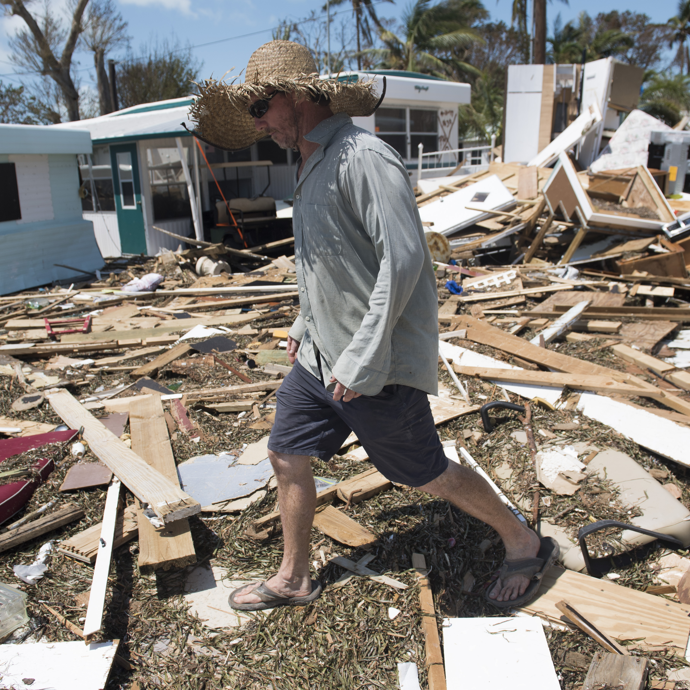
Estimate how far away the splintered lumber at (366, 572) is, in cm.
275.0
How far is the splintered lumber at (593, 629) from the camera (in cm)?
233.8
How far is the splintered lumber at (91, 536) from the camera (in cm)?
296.5
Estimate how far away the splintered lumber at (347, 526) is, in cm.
300.0
